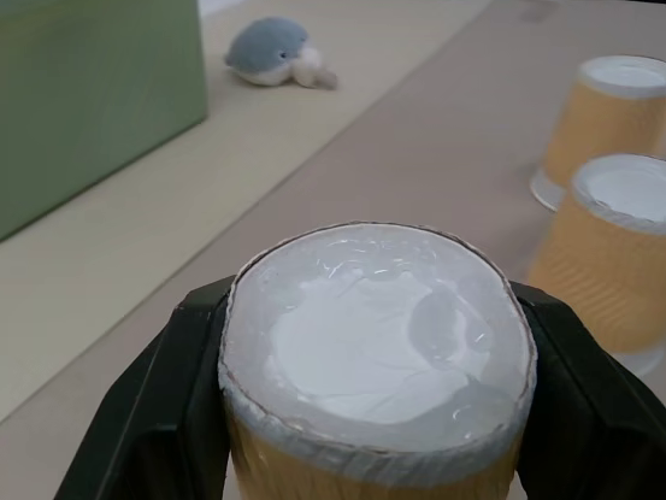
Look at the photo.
The depth of the spot at pixel (618, 99) is 26.4 centimetres.
Measured point to point, the spot at pixel (560, 169) and the spot at pixel (383, 315) are 27.3 centimetres apart.
The camera's distance to the spot at pixel (370, 315) comes out to 7.4 centimetres.
